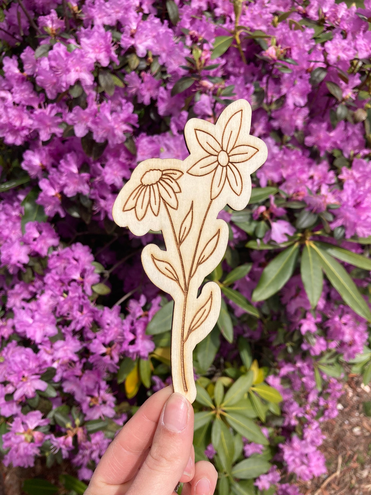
* **farther from viewpoint the green leaf at (311, 274) vs the laser-cut wood cutout:** The green leaf.
* **the laser-cut wood cutout width estimate:** 6.1 cm.
* **the green leaf at (311, 274) grasp width:** 1.5 cm.
* **direct distance the laser-cut wood cutout at (191, 223)–the green leaf at (311, 274):** 13.5 cm.
